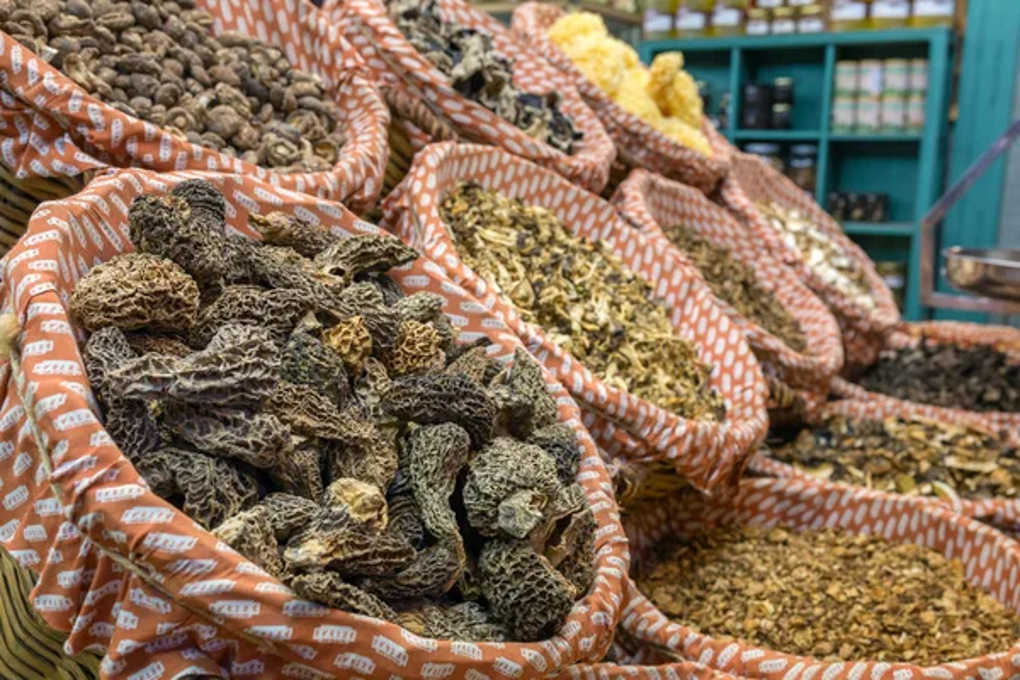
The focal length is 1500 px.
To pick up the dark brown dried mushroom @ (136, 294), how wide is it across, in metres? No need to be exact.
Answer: 0.04 metres
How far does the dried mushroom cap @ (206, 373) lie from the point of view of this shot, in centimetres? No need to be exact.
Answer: 75 centimetres
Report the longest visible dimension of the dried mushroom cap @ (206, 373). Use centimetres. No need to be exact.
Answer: 8 centimetres
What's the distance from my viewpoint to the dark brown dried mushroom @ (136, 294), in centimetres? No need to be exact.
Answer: 77 centimetres
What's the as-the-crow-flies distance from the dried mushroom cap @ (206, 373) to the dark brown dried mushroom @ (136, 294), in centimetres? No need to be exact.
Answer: 6 centimetres
